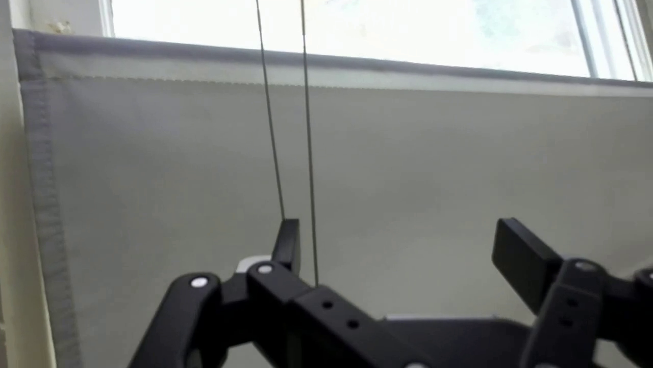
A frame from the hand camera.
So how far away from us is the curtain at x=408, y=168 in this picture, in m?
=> roughly 0.279 m
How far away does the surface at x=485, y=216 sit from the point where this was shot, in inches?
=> roughly 12.3 in
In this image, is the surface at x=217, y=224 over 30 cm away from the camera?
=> nope
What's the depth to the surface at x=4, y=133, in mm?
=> roughly 172 mm
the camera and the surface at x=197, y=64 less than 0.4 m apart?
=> yep
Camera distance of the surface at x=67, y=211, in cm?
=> roughly 17.8 cm
